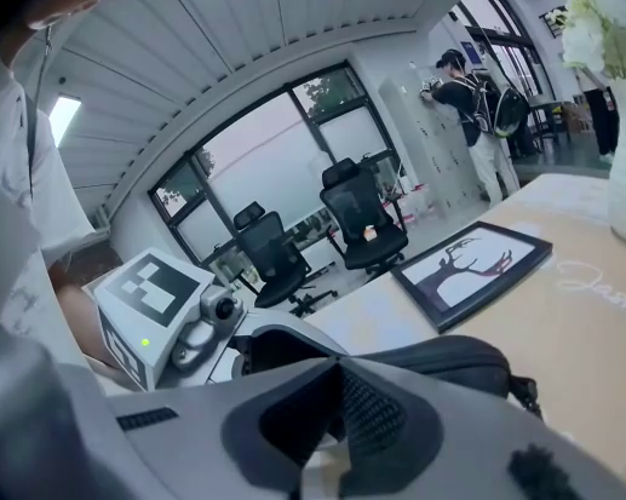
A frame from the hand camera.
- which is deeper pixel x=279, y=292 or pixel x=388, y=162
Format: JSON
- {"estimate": "pixel x=388, y=162"}
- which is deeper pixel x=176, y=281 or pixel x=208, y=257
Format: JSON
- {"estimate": "pixel x=208, y=257"}
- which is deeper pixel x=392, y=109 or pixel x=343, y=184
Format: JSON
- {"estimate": "pixel x=392, y=109"}
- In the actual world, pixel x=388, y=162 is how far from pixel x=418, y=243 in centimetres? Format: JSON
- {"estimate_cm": 141}
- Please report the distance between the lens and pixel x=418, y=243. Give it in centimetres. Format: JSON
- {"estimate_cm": 171}
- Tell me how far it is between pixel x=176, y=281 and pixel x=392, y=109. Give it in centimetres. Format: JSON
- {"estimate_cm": 268}
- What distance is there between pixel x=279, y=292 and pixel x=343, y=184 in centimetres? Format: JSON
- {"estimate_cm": 107}
